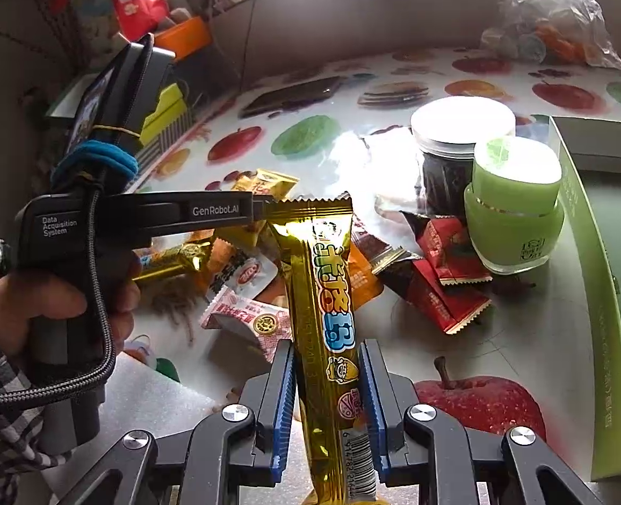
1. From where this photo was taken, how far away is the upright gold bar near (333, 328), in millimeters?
109mm.
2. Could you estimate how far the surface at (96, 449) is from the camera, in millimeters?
173mm.
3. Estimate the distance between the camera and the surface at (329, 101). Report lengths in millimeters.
426mm.
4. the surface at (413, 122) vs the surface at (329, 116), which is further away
The surface at (329, 116).
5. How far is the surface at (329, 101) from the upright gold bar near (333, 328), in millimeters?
395mm.
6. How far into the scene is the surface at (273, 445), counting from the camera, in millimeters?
69mm.
